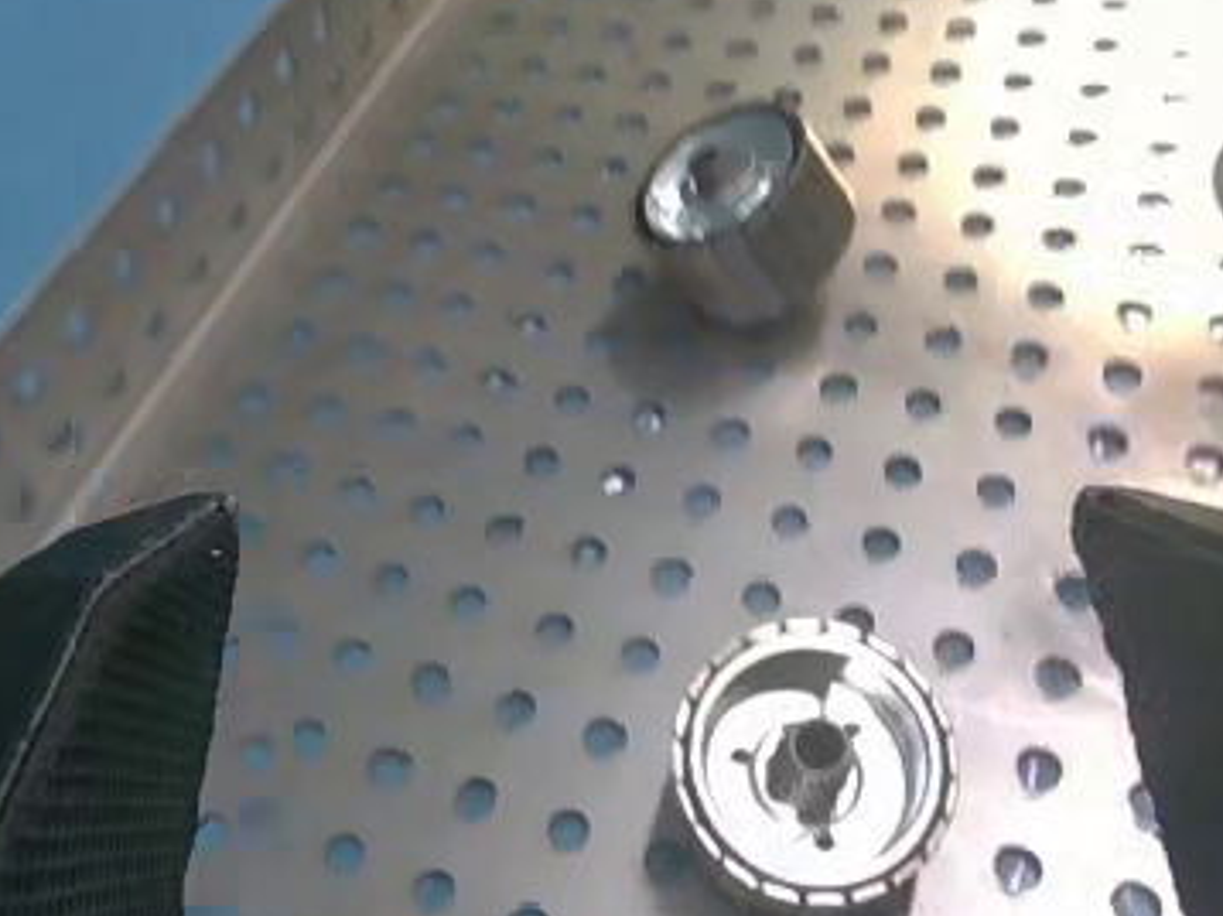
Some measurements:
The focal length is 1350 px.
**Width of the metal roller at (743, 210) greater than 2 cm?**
yes

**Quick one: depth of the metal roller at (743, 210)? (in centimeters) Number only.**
22.6

